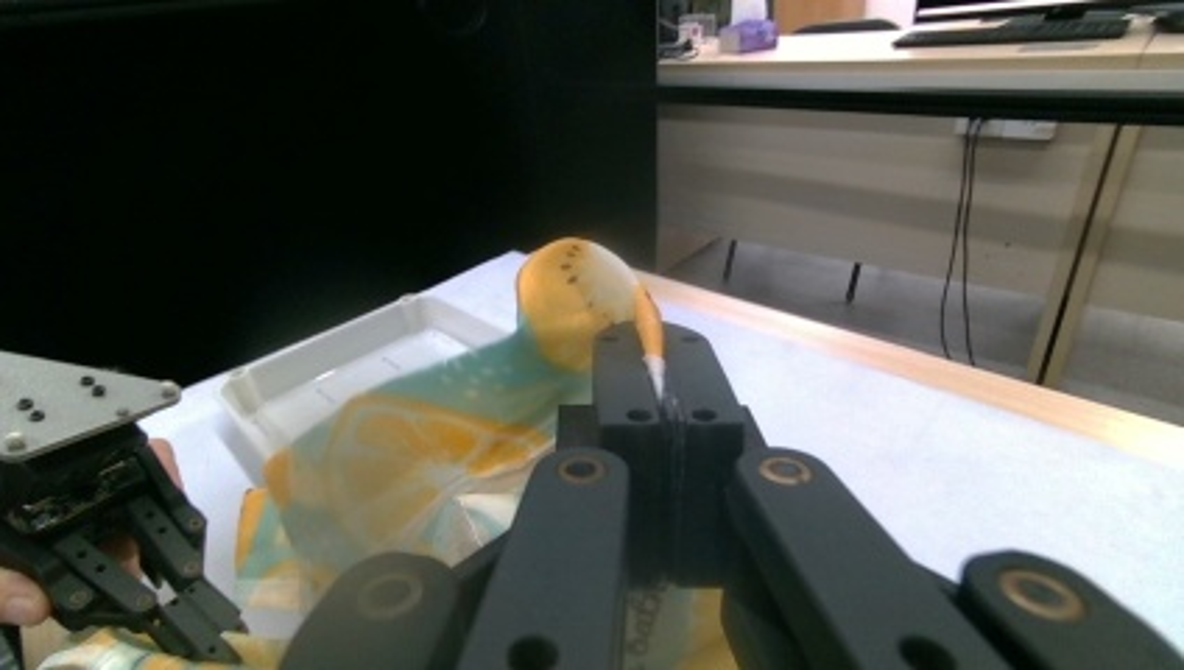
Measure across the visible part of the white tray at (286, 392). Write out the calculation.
Physical size ≈ 21.5 cm
Edges: (228, 437), (450, 304)
Size in the image = sqrt((450 - 228)^2 + (437 - 304)^2) = 259 px
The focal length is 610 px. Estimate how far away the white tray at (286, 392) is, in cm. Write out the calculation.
Distance = focal length * physical size / size in the image = 610 * 21.5 / 259 = 50.6 cm
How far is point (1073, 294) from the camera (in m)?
1.27
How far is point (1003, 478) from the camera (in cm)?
35.9
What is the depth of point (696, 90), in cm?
126.0
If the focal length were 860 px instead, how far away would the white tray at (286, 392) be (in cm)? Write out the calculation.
Distance = focal length * physical size / size in the image = 860 * 21.5 / 259 = 71.4 cm
